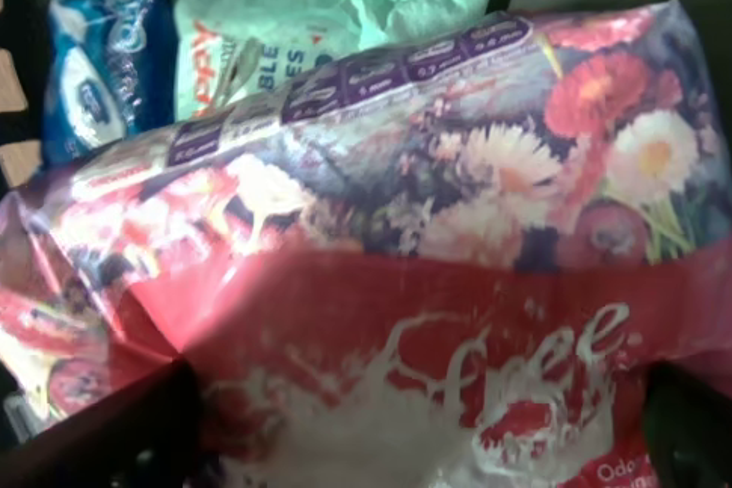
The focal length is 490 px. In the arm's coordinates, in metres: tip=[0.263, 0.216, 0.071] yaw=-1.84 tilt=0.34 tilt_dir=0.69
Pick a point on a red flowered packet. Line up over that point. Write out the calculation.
Red flowered packet: at (420, 245)
Spot straight below the gripper: (411, 390)
Offset right in the image ≈ 0.007 m
Offset up in the image ≈ 0.037 m
Image right, in the arm's axes = (cos(yaw), sin(yaw)) = (cos(-1.84), sin(-1.84)) = (-0.266, -0.964)
Image up, in the arm's axes = (-sin(yaw), cos(yaw)) = (0.964, -0.266)
Move = offset right * image right + offset up * image up = 0.007 * (-0.266, -0.964) + 0.037 * (0.964, -0.266) = (0.034, -0.017) m
New position = tip + move = (0.263, 0.216) + (0.034, -0.017) = (0.297, 0.199) m
Length of the move = sqrt(0.034^2 + (-0.017)^2) = 0.038 m
Lined up to begin with (within 0.02 m)? 0.038 >= 0.02, so no
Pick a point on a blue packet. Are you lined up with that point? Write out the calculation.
Blue packet: at (107, 103)
Spot straight below the gripper: (411, 390)
Offset right in the image ≈ -0.090 m
Offset up in the image ≈ 0.052 m
Image right, in the arm's axes = (cos(yaw), sin(yaw)) = (cos(-1.84), sin(-1.84)) = (-0.266, -0.964)
Image up, in the arm's axes = (-sin(yaw), cos(yaw)) = (0.964, -0.266)
Move = offset right * image right + offset up * image up = -0.090 * (-0.266, -0.964) + 0.052 * (0.964, -0.266) = (0.074, 0.073) m
New position = tip + move = (0.263, 0.216) + (0.074, 0.073) = (0.337, 0.289) m
Length of the move = sqrt(0.074^2 + 0.073^2) = 0.104 m
Lined up (within 0.02 m)? 0.104 >= 0.02, so no
